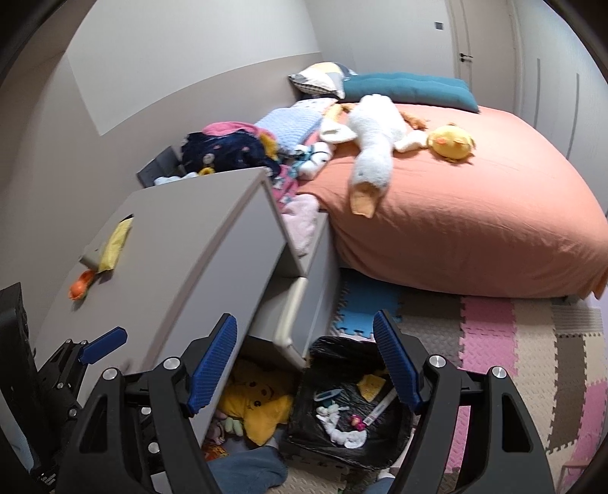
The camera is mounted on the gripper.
camera to the open drawer located at (315, 247) distance pls
Reply in plain English.
Answer: I'd estimate 694 millimeters.
If I'm looking through this camera, how far away is the yellow plush located at (255, 403)? Reply in plain English.
Answer: The depth is 695 millimeters.
Tell me the distance from the viewpoint to the black-lined trash bin located at (331, 348). Reply in plain English.
Answer: Its depth is about 706 millimeters.
Is the point at (129, 326) farther from the camera than the point at (385, 380), or is it the other way around? Reply in plain English.
Answer: The point at (385, 380), it's more distant.
Along the viewing direction, how far away is the point at (386, 200)? Reply in plain English.
Answer: About 707 millimeters.
distance from camera to the point at (426, 300)? Reply in plain English.
Answer: The camera is 906 millimeters from the point at (426, 300).
